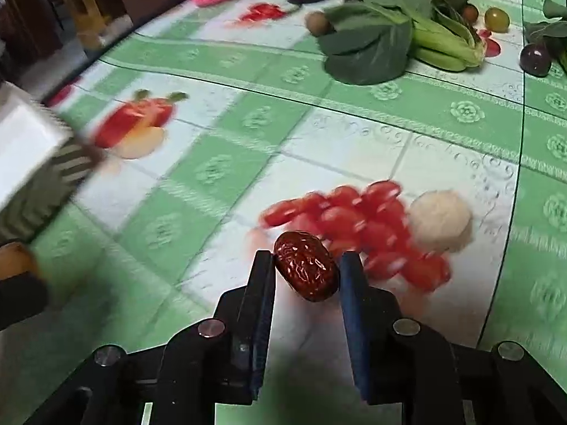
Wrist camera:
Q: To help someone find the brown round fruit at (13, 258), should I tell them to look left of the wrinkled red date in the image?
A: yes
Q: Suppose the wrinkled red date is rotated so it points at the brown round fruit at (13, 258). Does it then point left or right in the camera's view?
A: left
